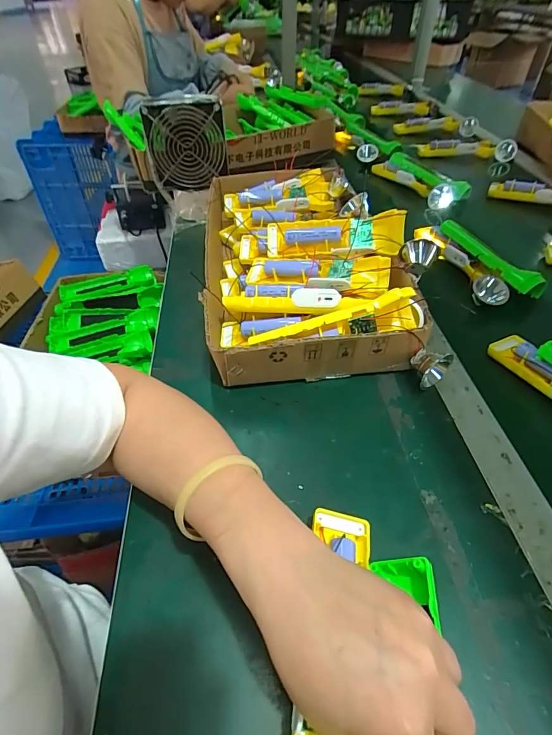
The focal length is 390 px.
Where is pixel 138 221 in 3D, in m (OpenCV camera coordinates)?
(-0.336, -0.356, 0.956)

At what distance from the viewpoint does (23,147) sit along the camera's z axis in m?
1.589

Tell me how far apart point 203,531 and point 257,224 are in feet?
1.494

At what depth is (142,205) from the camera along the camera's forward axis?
0.934m

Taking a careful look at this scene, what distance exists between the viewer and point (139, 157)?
714 millimetres

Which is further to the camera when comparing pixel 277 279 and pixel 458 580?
pixel 277 279

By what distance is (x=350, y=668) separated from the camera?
16.7cm

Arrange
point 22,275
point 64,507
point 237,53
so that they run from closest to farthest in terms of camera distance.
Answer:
point 64,507
point 22,275
point 237,53

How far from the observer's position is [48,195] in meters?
1.704

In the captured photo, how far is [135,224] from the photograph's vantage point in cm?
96.6

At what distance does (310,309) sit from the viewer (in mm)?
411

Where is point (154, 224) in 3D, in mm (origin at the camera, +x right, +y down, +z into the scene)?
(-314, -367, 1009)

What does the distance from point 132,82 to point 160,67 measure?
14.1cm

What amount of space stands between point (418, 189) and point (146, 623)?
792 mm

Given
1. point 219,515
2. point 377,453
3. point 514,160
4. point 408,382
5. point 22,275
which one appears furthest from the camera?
point 514,160

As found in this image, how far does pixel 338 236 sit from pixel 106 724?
463 millimetres

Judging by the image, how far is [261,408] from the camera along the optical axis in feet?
1.289

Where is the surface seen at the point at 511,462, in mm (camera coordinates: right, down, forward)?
(207, 84, 344)

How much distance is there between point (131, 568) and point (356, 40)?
2.304 metres

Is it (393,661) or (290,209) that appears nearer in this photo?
(393,661)

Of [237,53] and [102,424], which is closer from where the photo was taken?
[102,424]

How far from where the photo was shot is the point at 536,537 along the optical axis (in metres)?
0.299

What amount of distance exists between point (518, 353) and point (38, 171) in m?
1.943
